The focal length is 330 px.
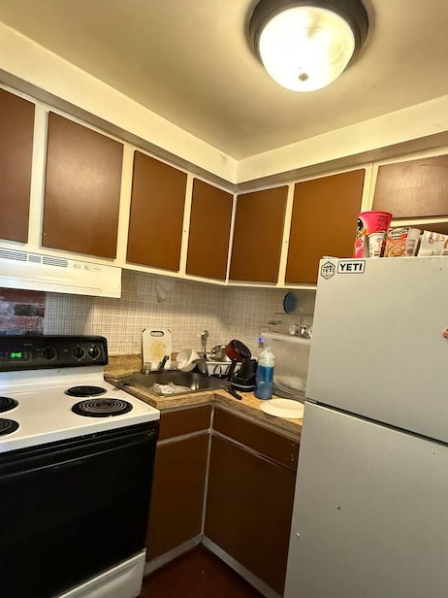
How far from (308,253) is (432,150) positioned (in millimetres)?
661

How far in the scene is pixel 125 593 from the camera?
1340mm

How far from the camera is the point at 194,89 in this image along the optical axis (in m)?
1.50

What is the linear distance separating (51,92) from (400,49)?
1270mm

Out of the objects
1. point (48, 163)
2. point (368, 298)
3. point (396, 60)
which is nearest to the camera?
point (368, 298)

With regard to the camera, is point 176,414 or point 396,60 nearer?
point 396,60

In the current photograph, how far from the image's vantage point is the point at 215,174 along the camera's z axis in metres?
1.95

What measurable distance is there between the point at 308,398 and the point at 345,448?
0.20m

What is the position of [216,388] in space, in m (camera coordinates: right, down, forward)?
(-0.03, 0.51, 1.78)

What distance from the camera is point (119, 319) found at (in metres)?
1.98

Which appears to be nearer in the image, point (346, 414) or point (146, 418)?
point (346, 414)

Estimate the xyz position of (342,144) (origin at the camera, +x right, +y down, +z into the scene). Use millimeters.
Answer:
(566, -718, 1564)

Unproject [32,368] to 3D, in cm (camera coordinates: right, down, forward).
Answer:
(-86, 32, 153)

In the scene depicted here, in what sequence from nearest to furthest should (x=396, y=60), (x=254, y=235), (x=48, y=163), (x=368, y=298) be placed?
1. (x=368, y=298)
2. (x=396, y=60)
3. (x=48, y=163)
4. (x=254, y=235)

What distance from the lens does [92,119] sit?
1.54 m

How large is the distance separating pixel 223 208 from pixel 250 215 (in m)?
0.18

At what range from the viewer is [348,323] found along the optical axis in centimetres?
101

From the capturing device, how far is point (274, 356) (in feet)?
6.14

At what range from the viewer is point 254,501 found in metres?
1.42

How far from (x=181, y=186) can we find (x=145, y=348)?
96cm

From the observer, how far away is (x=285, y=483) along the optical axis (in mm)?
1300

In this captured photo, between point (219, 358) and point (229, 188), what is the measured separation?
1115 millimetres
